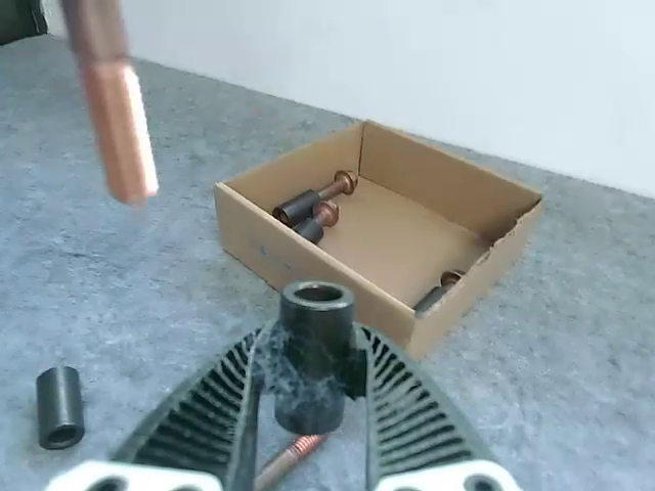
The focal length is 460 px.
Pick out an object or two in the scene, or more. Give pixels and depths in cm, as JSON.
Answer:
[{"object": "spare sleeve", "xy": [60, 406], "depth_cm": 20.2}, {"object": "black sleeve", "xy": [312, 353], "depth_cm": 10.4}]

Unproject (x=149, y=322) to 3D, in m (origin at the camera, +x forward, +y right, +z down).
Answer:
(0.261, -0.107, 0.043)

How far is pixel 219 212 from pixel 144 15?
395 mm

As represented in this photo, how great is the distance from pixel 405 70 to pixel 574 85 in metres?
0.15

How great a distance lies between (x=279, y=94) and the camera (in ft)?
1.73

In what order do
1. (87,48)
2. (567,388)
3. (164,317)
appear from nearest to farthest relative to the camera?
(87,48) < (567,388) < (164,317)

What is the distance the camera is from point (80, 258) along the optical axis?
0.979 ft

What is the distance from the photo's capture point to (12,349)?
0.24 metres

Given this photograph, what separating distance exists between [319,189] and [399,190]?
0.07 meters

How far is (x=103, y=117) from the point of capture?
8.7cm

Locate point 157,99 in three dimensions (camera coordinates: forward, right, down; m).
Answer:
(0.501, -0.197, -0.158)

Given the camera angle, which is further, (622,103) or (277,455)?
(622,103)

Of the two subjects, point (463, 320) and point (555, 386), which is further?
point (463, 320)

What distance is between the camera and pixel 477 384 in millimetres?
243

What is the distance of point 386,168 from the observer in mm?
375

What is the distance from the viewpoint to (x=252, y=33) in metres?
0.50

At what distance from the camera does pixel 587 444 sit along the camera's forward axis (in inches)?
8.67

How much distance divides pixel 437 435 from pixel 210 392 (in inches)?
1.81
